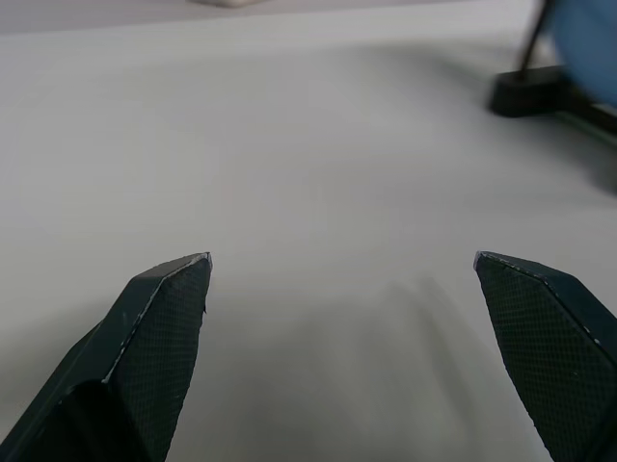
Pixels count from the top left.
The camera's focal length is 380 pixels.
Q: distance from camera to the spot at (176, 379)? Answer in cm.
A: 7.4
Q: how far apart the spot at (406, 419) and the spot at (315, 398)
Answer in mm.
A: 22
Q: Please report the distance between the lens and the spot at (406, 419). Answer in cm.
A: 9.0
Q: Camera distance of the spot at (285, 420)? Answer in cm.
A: 8.6
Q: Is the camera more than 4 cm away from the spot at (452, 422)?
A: Yes.
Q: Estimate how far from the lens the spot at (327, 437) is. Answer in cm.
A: 8.6
